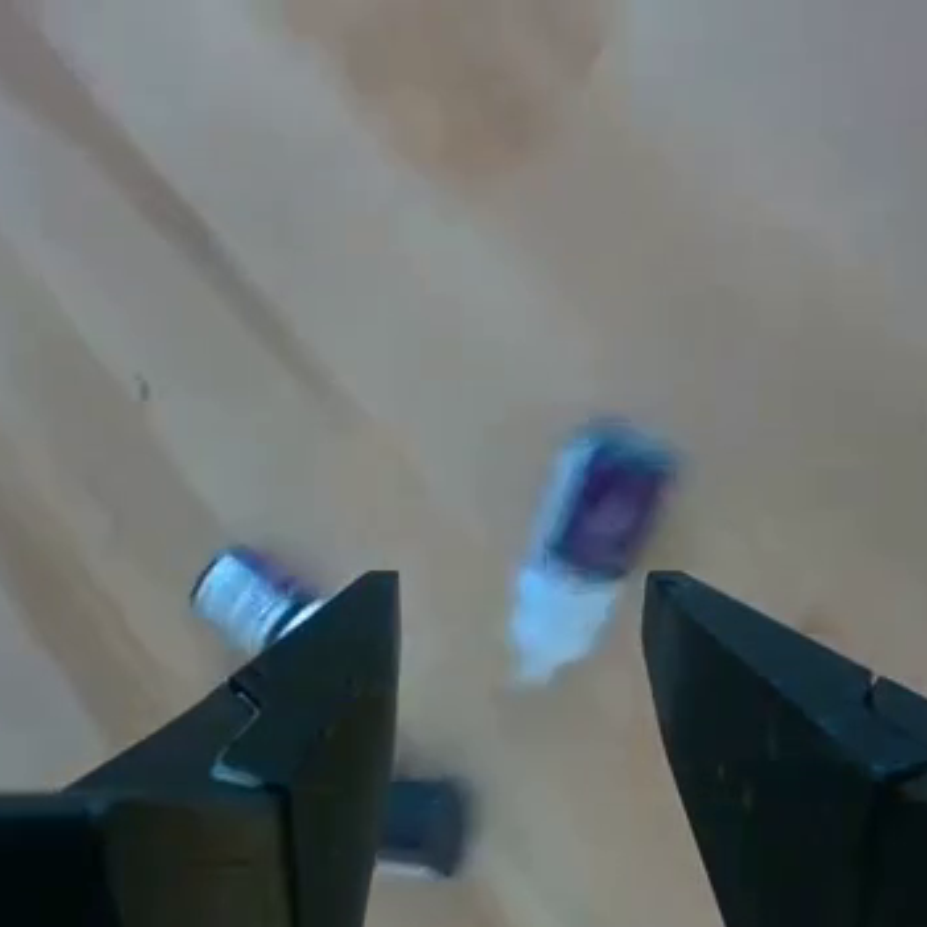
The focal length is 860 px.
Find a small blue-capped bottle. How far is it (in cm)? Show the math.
Pixel: (244, 595)
Opposite edges: (220, 632), (279, 565)
Apparent size = √((279 − 220)² + (632 − 565)²) = 89 px
Real size ≈ 1.9 cm
Distance = focal length × real size / apparent size = 860 × 1.9 / 89 = 18.4 cm
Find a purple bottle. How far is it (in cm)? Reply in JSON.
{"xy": [592, 537], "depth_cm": 15.6}
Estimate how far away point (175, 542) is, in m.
0.21
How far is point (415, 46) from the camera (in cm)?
16.8
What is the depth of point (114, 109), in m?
0.21
